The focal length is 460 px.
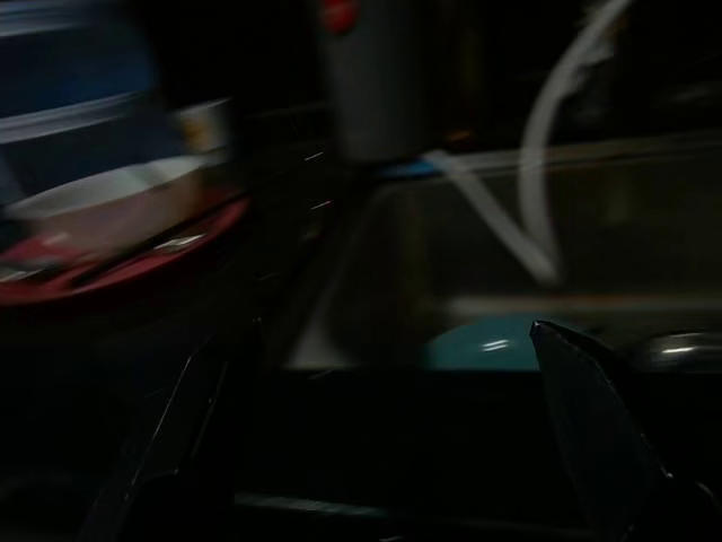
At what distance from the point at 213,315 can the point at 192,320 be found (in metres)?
0.013

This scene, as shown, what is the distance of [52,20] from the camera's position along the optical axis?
0.499m

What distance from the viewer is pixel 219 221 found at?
0.399 metres

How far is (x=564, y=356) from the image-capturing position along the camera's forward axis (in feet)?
0.301

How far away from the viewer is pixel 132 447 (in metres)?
0.067

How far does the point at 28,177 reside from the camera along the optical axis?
57.9 cm

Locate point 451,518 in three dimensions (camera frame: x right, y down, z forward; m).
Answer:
(0.027, 0.077, 0.135)

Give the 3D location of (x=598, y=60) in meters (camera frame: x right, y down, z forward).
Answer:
(0.261, -0.223, 0.495)

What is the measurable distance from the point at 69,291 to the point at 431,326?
0.416 m

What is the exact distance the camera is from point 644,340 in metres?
0.469

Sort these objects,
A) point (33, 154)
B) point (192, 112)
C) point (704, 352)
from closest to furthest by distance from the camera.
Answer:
1. point (704, 352)
2. point (33, 154)
3. point (192, 112)

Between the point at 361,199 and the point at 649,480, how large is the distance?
1.494ft

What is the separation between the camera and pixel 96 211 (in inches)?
14.11

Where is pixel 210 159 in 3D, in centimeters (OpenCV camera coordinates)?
(-22.4, -15.4, 67.2)

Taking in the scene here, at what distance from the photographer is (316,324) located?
1.065ft

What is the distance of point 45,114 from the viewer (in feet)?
1.759

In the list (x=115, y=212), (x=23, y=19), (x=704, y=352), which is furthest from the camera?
(x=23, y=19)

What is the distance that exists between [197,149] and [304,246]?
15.37 inches

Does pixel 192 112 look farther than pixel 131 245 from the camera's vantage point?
Yes

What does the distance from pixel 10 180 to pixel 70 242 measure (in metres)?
0.308

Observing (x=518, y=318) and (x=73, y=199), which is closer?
(x=73, y=199)

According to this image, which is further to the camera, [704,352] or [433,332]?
[433,332]

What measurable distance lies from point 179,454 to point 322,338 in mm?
246
